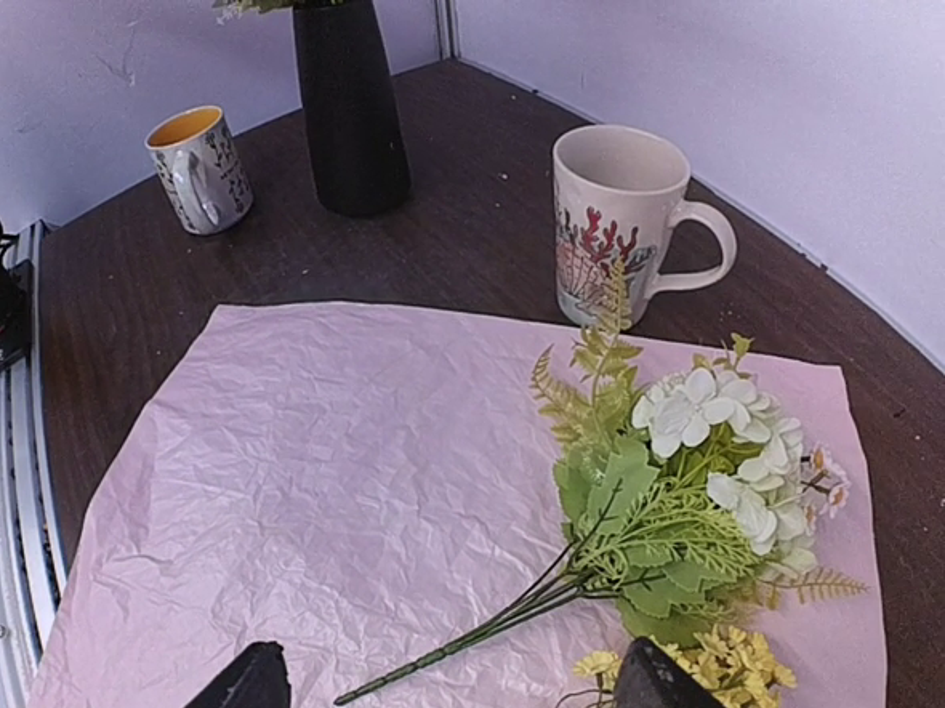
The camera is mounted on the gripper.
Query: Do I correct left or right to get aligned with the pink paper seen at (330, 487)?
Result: Looks like left.
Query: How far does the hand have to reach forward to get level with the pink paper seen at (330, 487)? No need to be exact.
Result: About 9 inches, forward only.
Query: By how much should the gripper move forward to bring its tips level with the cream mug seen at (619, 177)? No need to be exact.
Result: 13 inches.
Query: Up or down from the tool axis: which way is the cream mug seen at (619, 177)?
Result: For pointing at the cream mug seen at (619, 177), the required vertical shift in the tool frame is up.
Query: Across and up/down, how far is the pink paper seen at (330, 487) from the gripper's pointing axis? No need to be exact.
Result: The gripper should go 3 inches left and 5 inches down.
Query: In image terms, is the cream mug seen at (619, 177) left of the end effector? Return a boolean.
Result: false
